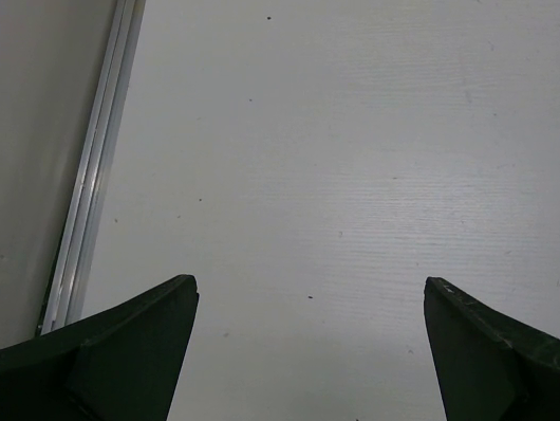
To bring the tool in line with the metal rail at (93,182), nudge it left.
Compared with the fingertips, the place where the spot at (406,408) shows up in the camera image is lower.
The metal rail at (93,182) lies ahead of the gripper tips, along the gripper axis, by 26.5 centimeters.
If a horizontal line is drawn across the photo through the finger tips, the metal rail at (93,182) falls above it.
